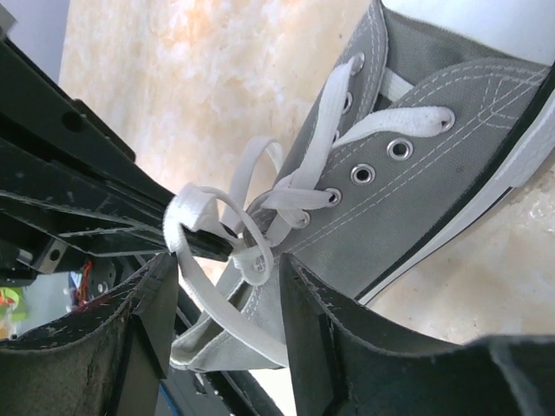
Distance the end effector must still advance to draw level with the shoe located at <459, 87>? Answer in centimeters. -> 3.3
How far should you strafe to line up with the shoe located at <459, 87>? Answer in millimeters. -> right 80
